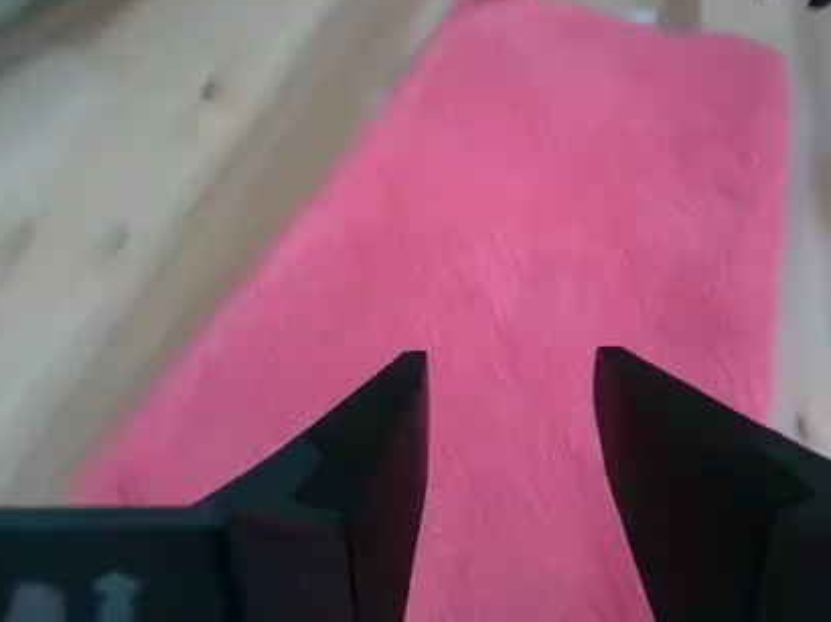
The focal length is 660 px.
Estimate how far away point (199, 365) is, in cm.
18.1
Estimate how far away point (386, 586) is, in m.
0.072
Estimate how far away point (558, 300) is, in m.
0.213
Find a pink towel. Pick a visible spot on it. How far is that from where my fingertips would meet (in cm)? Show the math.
Where the fingertips would meet: pixel (508, 379), depth ≈ 11.0 cm
Pink towel: pixel (544, 219), depth ≈ 23.5 cm
Forward = object depth − fingertip depth = 23.5 − 11.0 = 12.5 cm
Right of the fingertips ≈ 2.4 cm
Down from the fingertips ≈ -3.5 cm
Straight-line distance = √(forward² + right² + down²) = √(12.5² + 2.4² + (-3.5)²) = 13.2 cm
